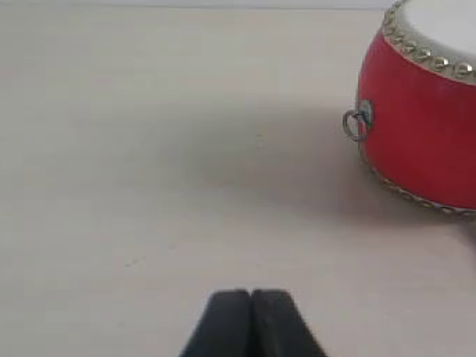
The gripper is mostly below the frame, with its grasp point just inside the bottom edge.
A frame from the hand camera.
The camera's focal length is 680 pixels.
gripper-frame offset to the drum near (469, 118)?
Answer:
12.2 cm to the right / 3.9 cm down / 25.7 cm forward
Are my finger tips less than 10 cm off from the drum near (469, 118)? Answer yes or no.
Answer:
no
